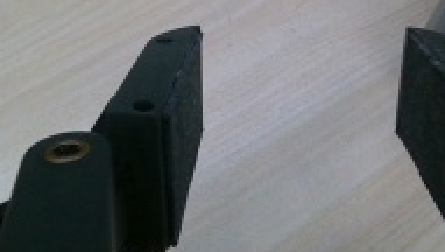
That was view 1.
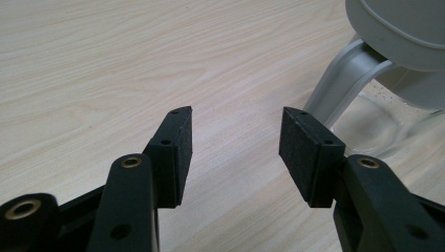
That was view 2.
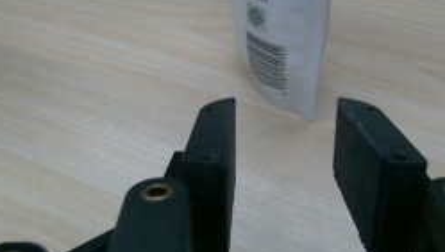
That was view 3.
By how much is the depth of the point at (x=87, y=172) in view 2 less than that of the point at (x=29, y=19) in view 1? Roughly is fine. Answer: 3 cm
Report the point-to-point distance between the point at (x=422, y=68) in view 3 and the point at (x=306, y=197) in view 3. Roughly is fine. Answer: 12 cm
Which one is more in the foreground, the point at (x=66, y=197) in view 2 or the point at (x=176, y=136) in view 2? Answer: The point at (x=176, y=136) in view 2
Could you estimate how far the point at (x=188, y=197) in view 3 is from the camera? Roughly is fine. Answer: 7 cm
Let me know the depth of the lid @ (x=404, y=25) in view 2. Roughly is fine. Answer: 10 cm
